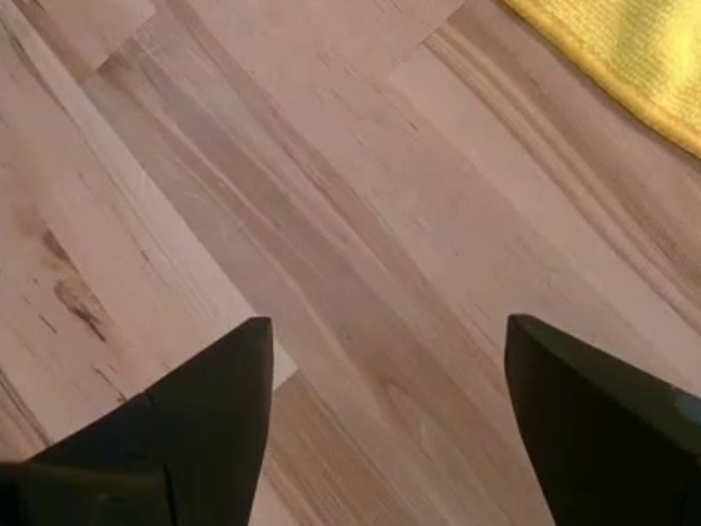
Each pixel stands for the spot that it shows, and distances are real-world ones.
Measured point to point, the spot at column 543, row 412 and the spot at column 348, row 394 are 11.4 centimetres apart.
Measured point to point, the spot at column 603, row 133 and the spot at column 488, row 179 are 3.9 centimetres apart.
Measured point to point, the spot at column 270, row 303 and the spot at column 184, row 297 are 3.4 centimetres apart.
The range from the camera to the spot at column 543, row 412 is 9.1 centimetres.
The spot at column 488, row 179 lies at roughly 19.8 centimetres from the camera.
